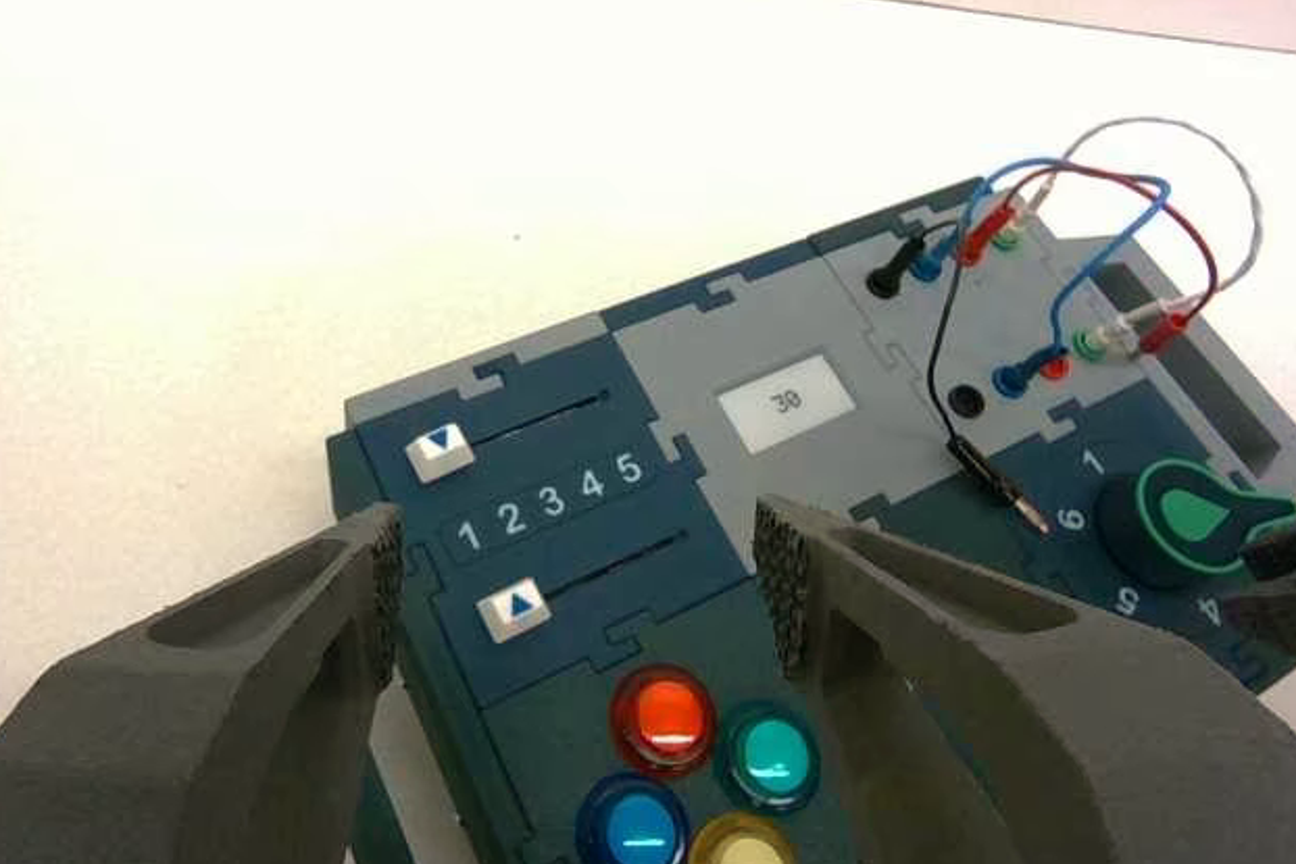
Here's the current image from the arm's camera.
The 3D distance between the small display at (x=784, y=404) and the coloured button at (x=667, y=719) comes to 12.2 centimeters.
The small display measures 2.5 centimeters across.
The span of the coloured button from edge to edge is 3.1 centimeters.
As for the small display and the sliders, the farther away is the small display.
